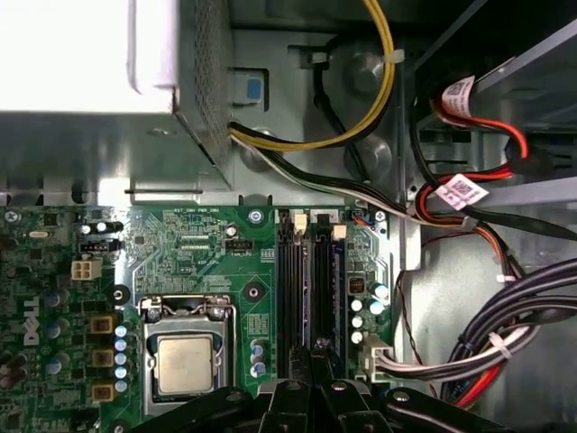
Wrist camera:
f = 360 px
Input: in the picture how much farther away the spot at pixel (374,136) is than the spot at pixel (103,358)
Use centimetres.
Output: 3.1 centimeters.
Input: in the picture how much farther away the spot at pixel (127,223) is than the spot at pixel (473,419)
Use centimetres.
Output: 11.3 centimeters.
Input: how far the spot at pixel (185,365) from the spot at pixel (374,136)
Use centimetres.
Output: 17.5 centimeters.
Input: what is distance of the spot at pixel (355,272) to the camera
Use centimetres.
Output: 20.8 centimeters.
